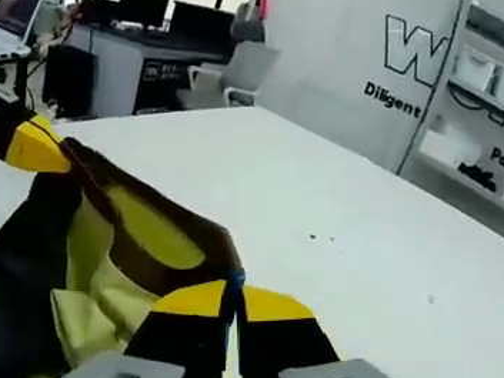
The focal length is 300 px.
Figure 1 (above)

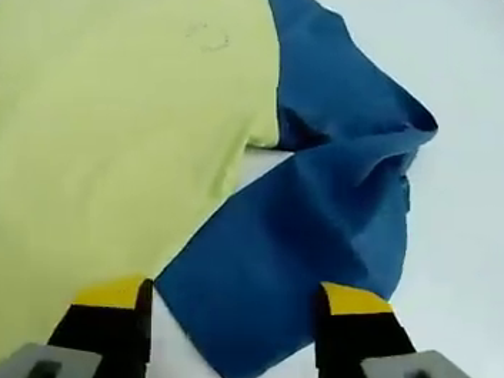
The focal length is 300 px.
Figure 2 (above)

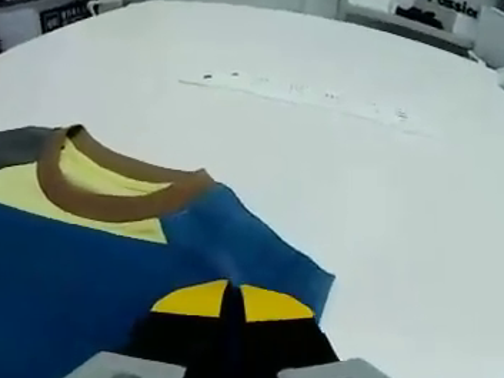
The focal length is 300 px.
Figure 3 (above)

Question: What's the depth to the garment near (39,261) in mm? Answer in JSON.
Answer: {"result_mm": 129}

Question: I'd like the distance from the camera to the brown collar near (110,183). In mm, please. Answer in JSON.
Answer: {"result_mm": 183}

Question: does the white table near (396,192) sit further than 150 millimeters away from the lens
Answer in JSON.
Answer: {"result": true}

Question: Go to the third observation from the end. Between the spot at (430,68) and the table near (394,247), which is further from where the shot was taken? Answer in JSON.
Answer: {"result": "spot at (430,68)"}

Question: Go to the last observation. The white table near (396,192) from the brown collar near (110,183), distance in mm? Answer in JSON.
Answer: {"result_mm": 203}

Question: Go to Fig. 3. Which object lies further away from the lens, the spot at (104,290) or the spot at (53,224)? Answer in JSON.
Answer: {"result": "spot at (53,224)"}

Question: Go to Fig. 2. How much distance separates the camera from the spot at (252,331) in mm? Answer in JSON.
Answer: {"result_mm": 140}

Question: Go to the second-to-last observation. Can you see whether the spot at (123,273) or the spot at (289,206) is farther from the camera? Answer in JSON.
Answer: {"result": "spot at (289,206)"}

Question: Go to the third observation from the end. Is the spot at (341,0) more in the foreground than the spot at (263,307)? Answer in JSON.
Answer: {"result": false}

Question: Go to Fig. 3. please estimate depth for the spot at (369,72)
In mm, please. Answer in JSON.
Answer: {"result_mm": 410}

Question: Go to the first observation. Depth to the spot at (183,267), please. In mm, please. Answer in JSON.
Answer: {"result_mm": 143}

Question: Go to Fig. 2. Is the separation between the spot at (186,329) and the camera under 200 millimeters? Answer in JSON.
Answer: {"result": true}

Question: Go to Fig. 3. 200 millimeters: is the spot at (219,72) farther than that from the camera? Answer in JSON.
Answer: {"result": true}

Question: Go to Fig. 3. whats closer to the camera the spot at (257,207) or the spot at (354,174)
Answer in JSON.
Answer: {"result": "spot at (257,207)"}

